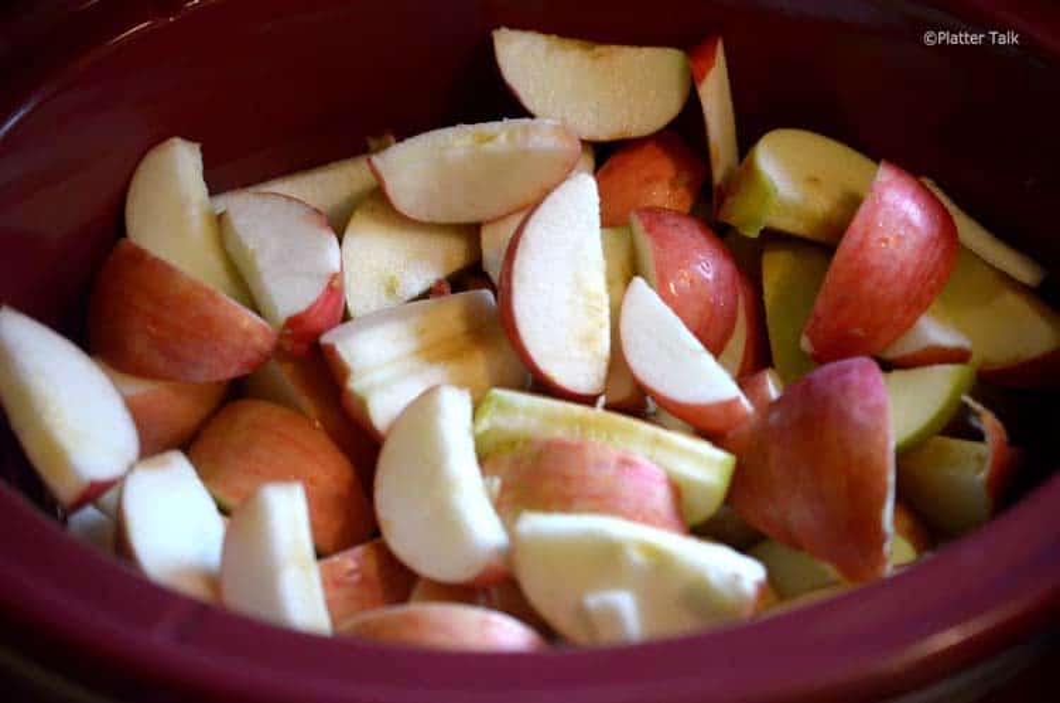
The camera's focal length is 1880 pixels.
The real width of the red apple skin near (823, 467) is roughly 4 centimetres.
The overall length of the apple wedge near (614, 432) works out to 7 centimetres.
